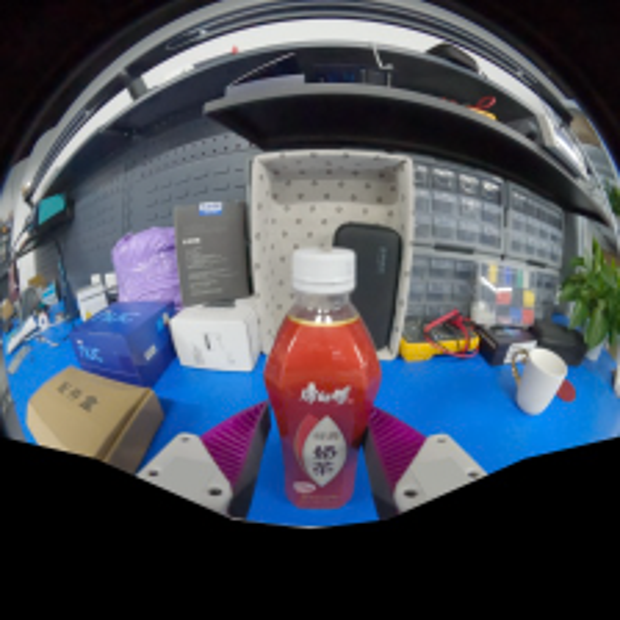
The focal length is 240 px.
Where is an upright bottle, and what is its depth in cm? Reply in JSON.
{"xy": [322, 388], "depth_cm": 11.0}
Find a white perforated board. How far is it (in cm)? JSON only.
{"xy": [333, 200], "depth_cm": 40.8}
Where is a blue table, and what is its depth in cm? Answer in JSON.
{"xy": [458, 402], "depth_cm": 29.5}
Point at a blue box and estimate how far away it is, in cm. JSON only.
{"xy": [123, 341], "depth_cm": 28.4}
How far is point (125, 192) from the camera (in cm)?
60.9
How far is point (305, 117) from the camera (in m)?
0.349
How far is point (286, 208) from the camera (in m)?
0.422
